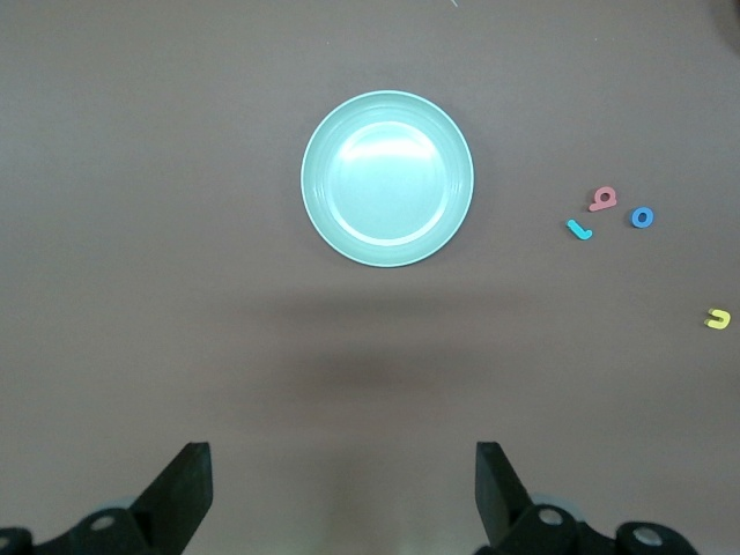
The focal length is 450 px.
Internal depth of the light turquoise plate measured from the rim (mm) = 17
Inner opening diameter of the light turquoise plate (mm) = 185
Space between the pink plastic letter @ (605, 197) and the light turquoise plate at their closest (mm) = 145
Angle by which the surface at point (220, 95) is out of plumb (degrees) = 90
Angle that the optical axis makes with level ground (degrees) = 80
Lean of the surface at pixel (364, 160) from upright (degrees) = 89
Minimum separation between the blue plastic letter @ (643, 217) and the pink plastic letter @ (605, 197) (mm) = 24
